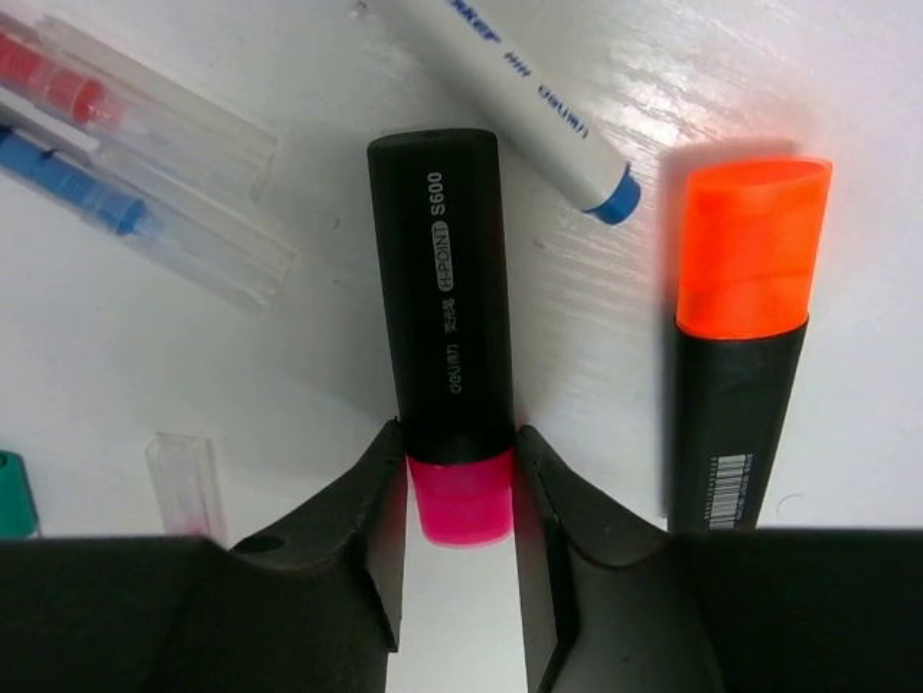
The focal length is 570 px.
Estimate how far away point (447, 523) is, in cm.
14.8
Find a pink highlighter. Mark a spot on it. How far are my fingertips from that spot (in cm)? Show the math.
Where the fingertips would meet: pixel (461, 436), depth ≈ 14.9 cm
Pink highlighter: pixel (437, 201), depth ≈ 10.6 cm
Ahead = object depth - fingertip depth = 10.6 - 14.9 = -4.3 cm
Right of the fingertips ≈ -0.4 cm
Down from the fingertips ≈ -5.0 cm
Total distance = sqrt(ahead^2 + right^2 + down^2) = sqrt((-4.3)^2 + (-0.4)^2 + (-5.0)^2) = 6.6 cm
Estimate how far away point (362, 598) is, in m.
0.068
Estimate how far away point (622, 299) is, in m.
0.128
